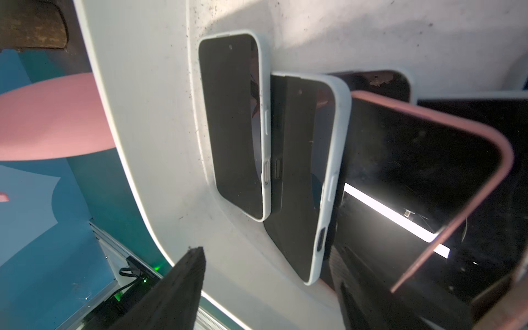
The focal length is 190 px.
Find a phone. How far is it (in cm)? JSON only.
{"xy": [231, 53], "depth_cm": 12.5}
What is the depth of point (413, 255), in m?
0.104
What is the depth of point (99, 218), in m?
0.520
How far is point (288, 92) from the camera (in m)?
0.117
